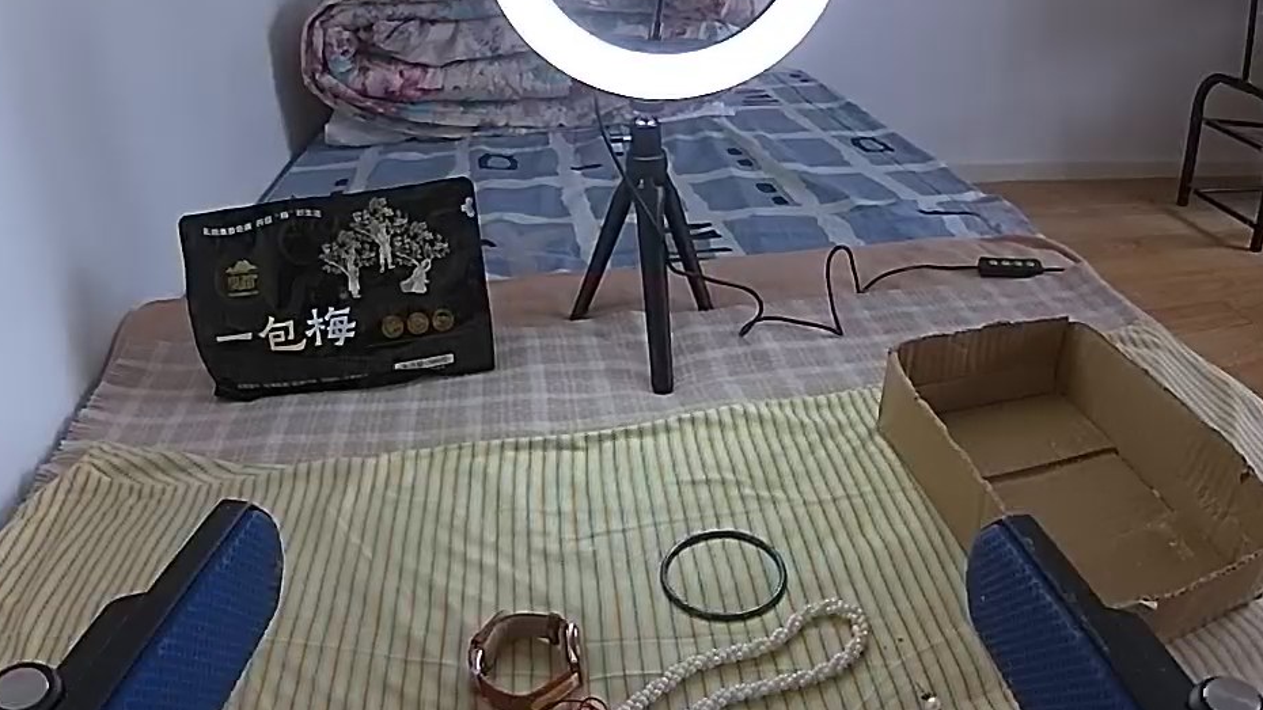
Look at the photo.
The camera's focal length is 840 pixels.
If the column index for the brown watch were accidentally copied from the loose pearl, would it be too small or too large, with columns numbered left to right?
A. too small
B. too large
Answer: B
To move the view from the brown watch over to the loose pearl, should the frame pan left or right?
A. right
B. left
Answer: A
